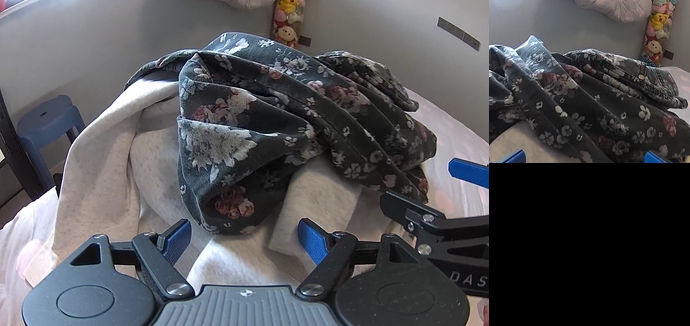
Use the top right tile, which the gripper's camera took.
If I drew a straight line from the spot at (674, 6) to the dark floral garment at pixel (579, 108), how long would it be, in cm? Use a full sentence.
Between the spot at (674, 6) and the dark floral garment at pixel (579, 108), the distance is 191.4 cm.
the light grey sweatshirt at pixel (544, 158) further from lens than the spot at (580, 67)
no
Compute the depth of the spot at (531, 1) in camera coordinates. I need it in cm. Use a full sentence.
Looking through the camera, the spot at (531, 1) is about 110.2 cm away.
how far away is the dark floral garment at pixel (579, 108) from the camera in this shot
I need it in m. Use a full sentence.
The dark floral garment at pixel (579, 108) has a depth from the camera of 0.198 m.
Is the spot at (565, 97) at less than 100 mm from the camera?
no
